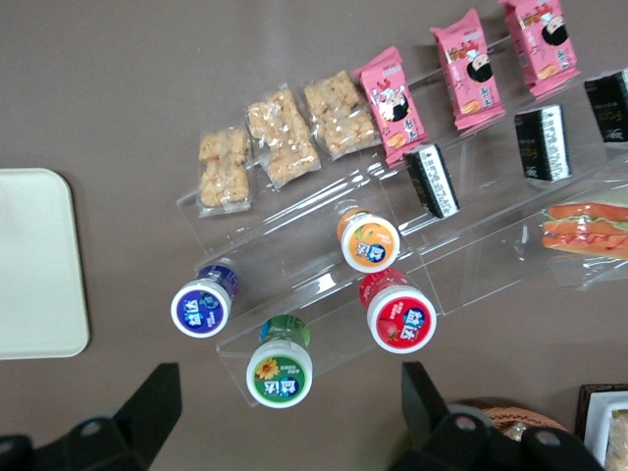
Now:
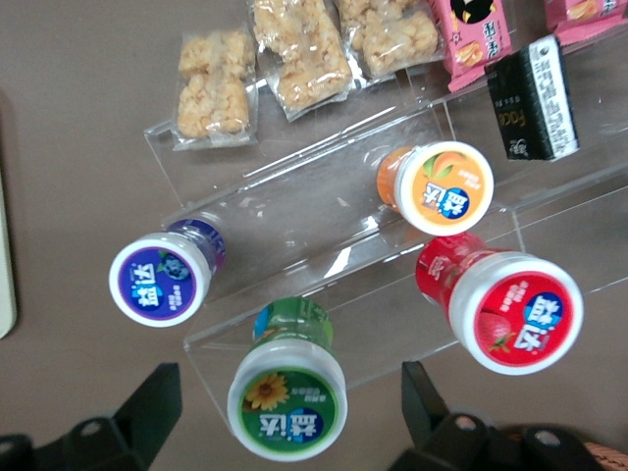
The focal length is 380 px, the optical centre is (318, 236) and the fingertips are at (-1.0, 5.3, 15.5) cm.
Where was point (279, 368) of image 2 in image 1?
[272, 355]
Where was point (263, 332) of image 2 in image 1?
[265, 337]
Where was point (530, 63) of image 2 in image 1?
[421, 161]
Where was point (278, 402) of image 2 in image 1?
[273, 374]
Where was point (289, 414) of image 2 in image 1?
[280, 380]
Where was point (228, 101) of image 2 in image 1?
[234, 181]
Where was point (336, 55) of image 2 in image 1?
[305, 146]
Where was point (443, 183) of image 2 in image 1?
[367, 241]
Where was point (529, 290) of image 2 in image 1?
[404, 307]
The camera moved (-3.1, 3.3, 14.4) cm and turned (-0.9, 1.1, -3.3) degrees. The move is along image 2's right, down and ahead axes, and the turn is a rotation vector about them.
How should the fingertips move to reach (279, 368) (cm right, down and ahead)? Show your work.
Match in image 1: (272, 355)
Lens distortion: small, but the shift is too small to rely on once the turn is undone
Depth ≈ 16.8 cm
Right of the camera = (x − centre x) × depth ÷ focal length = (279 − 318) × 16.8 ÷ 380 = -1.7 cm
Down from the camera = (y − centre y) × depth ÷ focal length = (368 − 236) × 16.8 ÷ 380 = 5.8 cm
Offset = (right, down, depth) − fingertips = (-1.7, 5.8, 16.8) − (-1.0, 5.3, 15.5) = (-0.7, 0.5, 1.3) cm
Between the fingers? maybe
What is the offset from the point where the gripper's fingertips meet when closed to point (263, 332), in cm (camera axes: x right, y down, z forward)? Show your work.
Match in image 1: (265, 337)
Lens distortion: small, but the shift is too small to rely on once the turn is undone
Depth ≈ 21.2 cm
Right of the camera = (x − centre x) × depth ÷ focal length = (263 − 318) × 21.2 ÷ 380 = -3.1 cm
Down from the camera = (y − centre y) × depth ÷ focal length = (332 − 236) × 21.2 ÷ 380 = 5.4 cm
Offset = (right, down, depth) − fingertips = (-3.1, 5.4, 21.2) − (-1.0, 5.3, 15.5) = (-2.1, 0.1, 5.7) cm
Between the fingers? no
